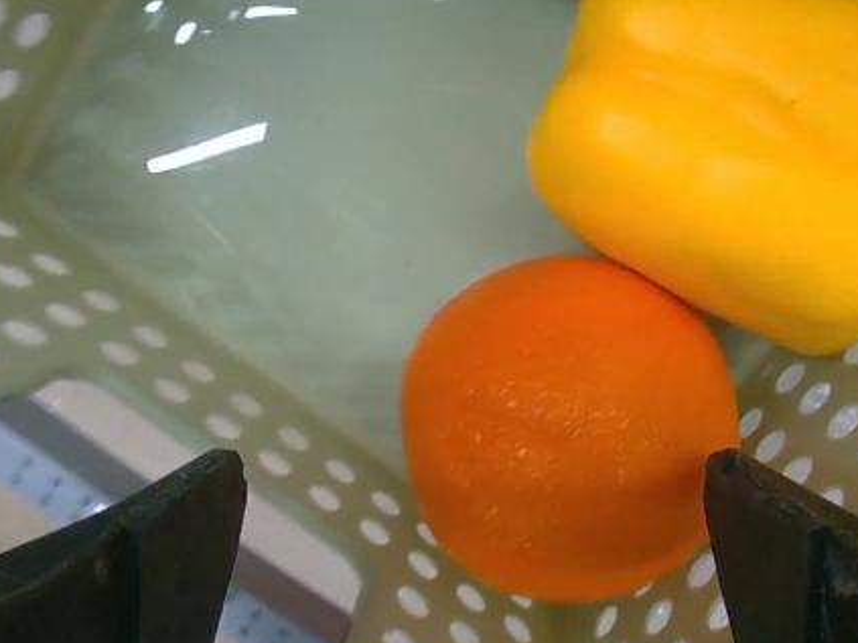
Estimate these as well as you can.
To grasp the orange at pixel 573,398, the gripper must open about 68 mm.
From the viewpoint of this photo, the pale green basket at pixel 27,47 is 181 mm away.
